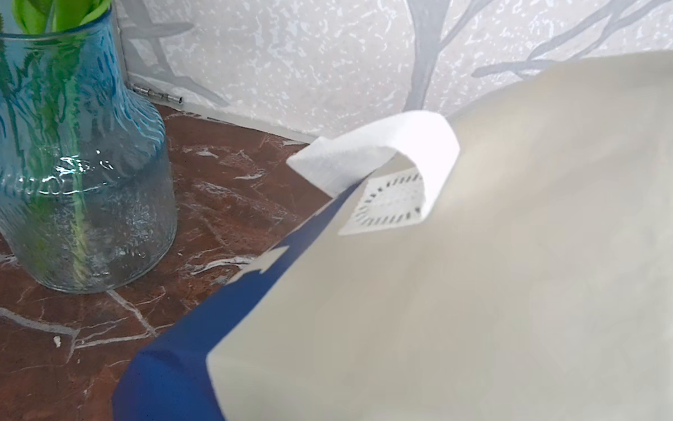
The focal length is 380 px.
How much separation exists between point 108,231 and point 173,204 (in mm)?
67

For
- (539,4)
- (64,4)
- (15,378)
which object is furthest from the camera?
(539,4)

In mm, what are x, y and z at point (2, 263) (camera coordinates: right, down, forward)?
(-272, 40, 316)

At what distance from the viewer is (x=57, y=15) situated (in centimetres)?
20.6

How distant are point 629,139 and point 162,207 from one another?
33.2 centimetres

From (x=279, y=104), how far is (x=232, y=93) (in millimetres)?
63

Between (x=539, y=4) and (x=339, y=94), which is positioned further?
(x=339, y=94)

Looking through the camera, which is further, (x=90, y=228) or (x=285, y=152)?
(x=285, y=152)

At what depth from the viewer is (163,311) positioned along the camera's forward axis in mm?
318

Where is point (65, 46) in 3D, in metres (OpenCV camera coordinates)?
(-0.153, -0.087, 0.215)

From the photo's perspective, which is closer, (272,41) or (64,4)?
(64,4)

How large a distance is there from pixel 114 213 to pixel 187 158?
0.522ft

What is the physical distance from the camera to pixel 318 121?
1.708 ft

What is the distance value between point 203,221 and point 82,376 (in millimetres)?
154

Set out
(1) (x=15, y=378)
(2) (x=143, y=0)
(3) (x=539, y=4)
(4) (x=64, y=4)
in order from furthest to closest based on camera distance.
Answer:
(2) (x=143, y=0) → (3) (x=539, y=4) → (1) (x=15, y=378) → (4) (x=64, y=4)

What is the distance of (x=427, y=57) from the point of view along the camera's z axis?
45.0cm

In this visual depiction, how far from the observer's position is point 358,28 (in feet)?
1.428

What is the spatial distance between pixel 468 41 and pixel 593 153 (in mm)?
420

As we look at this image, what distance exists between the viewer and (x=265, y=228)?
394 millimetres

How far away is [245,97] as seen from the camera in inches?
19.97

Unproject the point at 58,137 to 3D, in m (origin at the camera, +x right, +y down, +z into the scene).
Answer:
(-0.175, -0.043, 0.242)

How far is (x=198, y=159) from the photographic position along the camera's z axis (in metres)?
0.438

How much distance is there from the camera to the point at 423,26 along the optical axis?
1.400 ft
